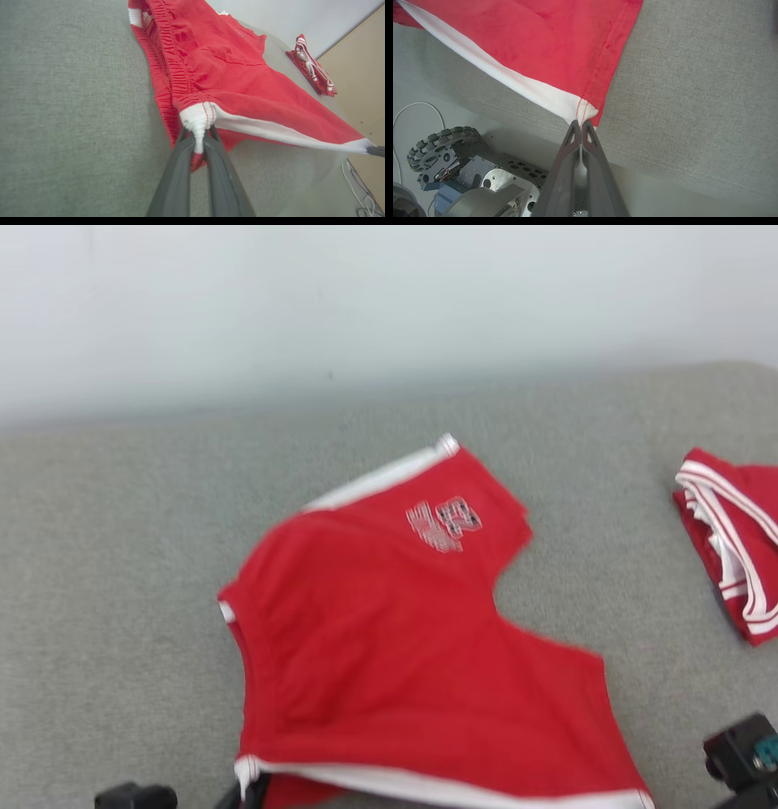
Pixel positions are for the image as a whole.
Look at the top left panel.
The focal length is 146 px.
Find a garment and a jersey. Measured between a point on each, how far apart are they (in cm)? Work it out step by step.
Garment: at (228, 75), depth ~ 21.3 cm
Jersey: at (313, 69), depth ~ 38.8 cm
Offset across the image ~ 28.5 cm
Depth offset = 38.8 - 21.3 = 17.5 cm
Distance = sqrt(offset across the image**2 + depth offset**2) = sqrt(28.5**2 + 17.5**2) = 33.4 cm
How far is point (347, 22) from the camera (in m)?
0.91
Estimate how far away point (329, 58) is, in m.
1.12
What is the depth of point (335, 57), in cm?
108.8
